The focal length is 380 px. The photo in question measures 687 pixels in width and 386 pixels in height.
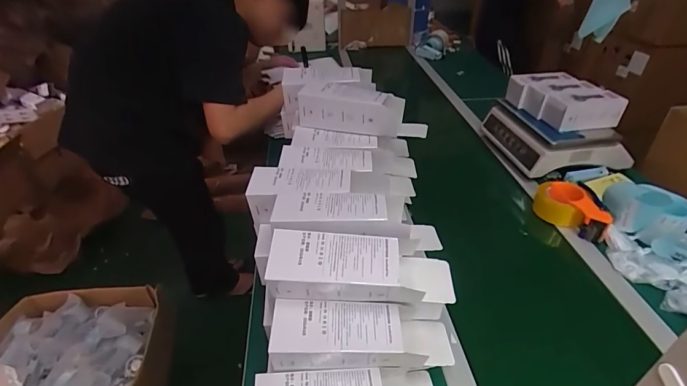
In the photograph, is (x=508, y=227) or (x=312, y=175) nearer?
(x=312, y=175)

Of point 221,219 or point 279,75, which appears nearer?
point 279,75

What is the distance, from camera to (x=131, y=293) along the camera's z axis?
1206 mm

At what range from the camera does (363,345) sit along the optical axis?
45.3cm

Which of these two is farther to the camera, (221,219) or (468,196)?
(221,219)

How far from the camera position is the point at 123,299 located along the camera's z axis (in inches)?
47.66

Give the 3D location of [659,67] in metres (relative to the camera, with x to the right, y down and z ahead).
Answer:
(1.258, -0.498, 1.495)

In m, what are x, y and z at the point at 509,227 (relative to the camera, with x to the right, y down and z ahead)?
(0.465, 0.096, 1.054)

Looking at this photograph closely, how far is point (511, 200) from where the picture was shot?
3.494 ft

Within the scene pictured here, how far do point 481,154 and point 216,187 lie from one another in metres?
1.34

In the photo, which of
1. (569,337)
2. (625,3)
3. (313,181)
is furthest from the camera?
(569,337)

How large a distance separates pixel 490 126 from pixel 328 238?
2.622 ft

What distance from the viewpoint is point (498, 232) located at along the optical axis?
3.525ft

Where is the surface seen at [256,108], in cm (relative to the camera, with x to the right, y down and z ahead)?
(-21.5, -21.0, 93.6)

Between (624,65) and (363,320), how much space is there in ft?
5.64

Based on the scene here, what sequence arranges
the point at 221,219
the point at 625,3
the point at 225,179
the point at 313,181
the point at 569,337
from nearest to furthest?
the point at 625,3
the point at 313,181
the point at 569,337
the point at 221,219
the point at 225,179

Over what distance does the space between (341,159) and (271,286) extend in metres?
0.27

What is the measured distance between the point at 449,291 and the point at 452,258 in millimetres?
690

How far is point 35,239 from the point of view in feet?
5.25

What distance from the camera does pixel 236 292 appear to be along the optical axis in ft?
5.15

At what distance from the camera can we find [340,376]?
49.1 cm

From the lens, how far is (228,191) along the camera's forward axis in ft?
6.41

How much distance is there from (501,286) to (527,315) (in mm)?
100
